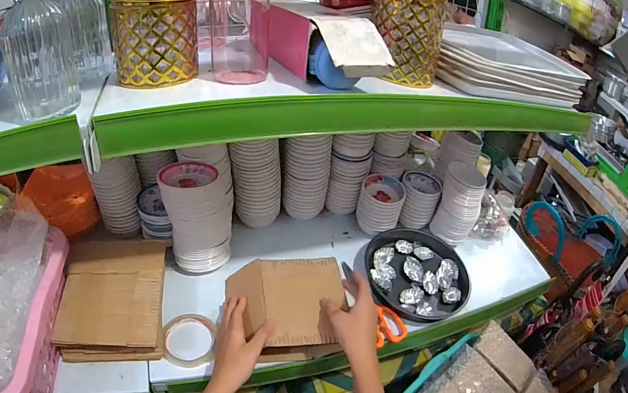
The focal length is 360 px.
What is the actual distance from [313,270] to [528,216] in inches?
28.35

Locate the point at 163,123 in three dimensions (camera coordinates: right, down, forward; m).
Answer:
(-0.139, -0.071, 0.315)

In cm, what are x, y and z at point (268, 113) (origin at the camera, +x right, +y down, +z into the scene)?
(-4.3, -8.3, 35.1)

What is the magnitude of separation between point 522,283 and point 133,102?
795 millimetres

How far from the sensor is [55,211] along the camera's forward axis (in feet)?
1.86

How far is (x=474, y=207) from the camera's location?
706 mm

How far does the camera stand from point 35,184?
56.7 cm

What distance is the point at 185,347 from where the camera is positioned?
47.8 centimetres

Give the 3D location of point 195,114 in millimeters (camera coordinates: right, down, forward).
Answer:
(-110, -79, 325)

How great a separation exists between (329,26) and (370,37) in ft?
0.15

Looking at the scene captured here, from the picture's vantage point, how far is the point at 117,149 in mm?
310

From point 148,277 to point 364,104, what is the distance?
0.39 m

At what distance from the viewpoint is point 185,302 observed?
1.809 ft

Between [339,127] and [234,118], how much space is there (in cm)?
11.3

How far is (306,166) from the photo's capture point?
27.11 inches

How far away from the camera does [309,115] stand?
368mm

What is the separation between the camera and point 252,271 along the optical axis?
0.57 meters
